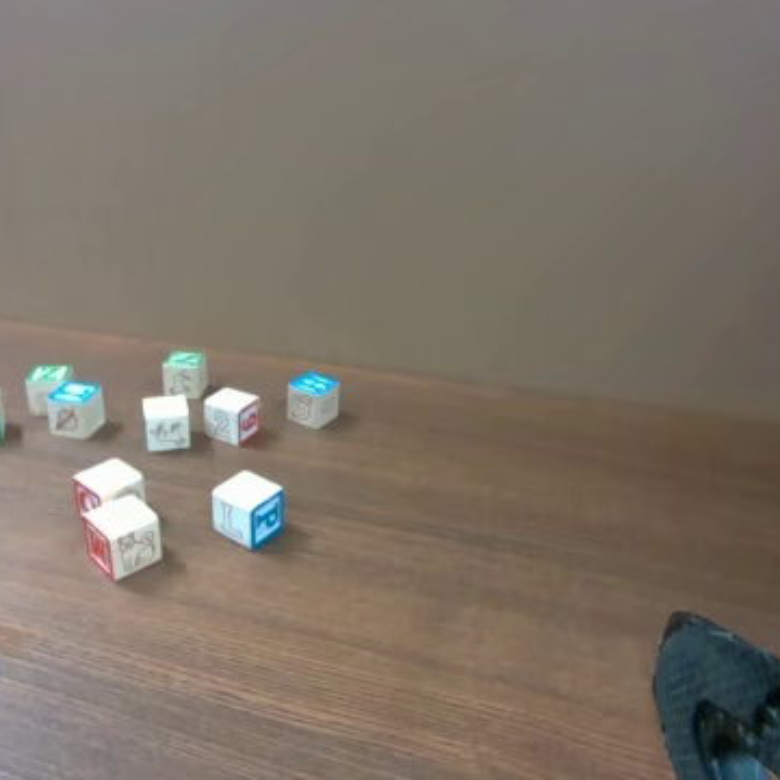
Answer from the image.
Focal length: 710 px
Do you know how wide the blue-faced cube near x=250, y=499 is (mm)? 45 millimetres, roughly.
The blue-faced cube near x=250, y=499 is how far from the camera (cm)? 39.7 centimetres.
